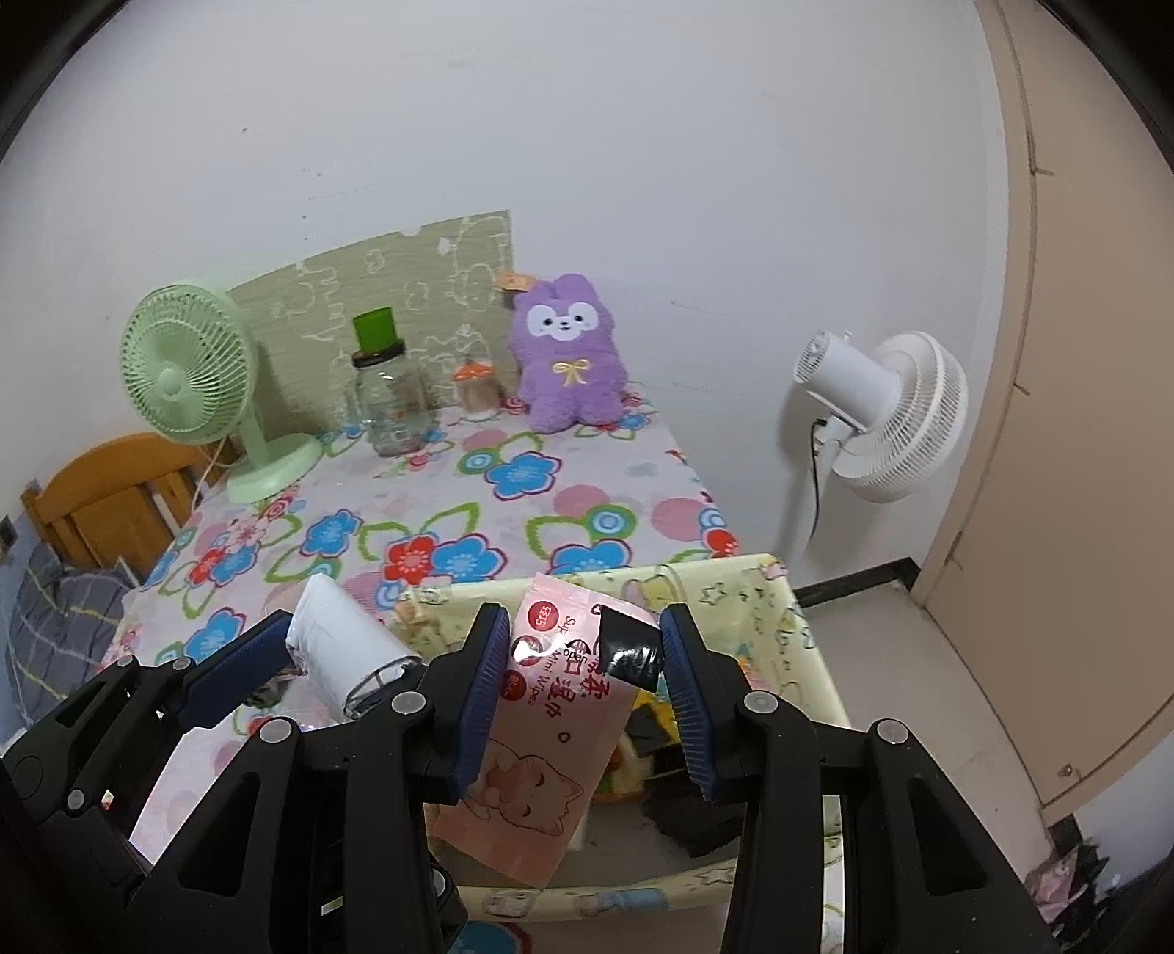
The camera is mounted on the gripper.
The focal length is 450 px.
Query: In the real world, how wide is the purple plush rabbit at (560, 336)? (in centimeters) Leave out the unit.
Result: 12.2
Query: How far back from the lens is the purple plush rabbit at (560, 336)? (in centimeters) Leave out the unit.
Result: 53.0
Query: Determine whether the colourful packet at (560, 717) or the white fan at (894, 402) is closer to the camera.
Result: colourful packet
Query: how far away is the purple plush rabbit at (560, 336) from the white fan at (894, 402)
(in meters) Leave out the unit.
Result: 0.486
